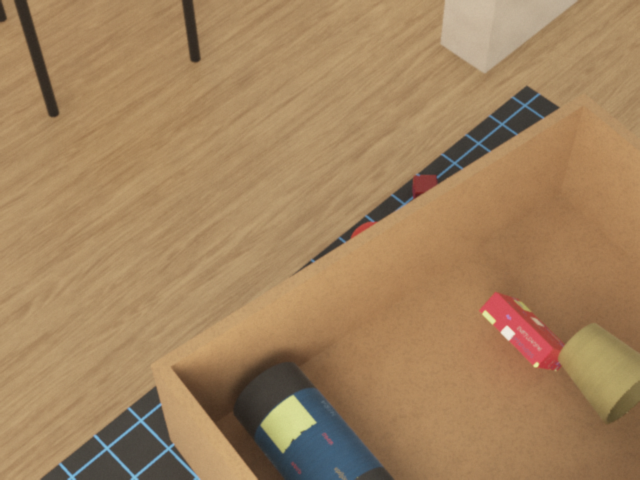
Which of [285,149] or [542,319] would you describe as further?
[285,149]

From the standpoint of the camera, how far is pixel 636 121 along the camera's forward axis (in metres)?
2.708

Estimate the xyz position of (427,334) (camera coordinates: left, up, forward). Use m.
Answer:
(-0.127, -0.111, 1.326)

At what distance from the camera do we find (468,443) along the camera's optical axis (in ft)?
4.081

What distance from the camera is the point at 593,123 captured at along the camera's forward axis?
4.312 feet

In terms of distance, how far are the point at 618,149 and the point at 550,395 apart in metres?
0.294

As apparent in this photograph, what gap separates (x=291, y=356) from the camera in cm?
127.1

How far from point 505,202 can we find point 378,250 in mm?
212

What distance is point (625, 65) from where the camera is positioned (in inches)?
110.94

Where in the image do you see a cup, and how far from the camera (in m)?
[603, 371], 1.211 m

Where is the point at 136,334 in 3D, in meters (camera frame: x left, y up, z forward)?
(0.387, -0.199, 2.372)

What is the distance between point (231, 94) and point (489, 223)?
150.4 centimetres

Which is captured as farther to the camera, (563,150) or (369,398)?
(563,150)

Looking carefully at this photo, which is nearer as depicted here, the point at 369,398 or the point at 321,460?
the point at 321,460

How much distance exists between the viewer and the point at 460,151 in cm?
149.5

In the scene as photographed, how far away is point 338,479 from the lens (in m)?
1.128

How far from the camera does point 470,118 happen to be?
2.719 m

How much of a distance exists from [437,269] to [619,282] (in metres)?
0.222
